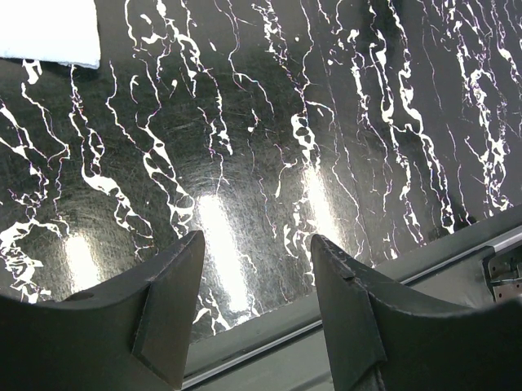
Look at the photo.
Query: Is the gripper to the left of the towel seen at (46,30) in the image?
A: Yes
B: No
Result: B
Query: Quick check: fingertips to the towel, along the approach axis, how far?
A: 13.6 inches
B: 4.7 inches
C: 2.7 inches
D: 8.0 inches
Result: D
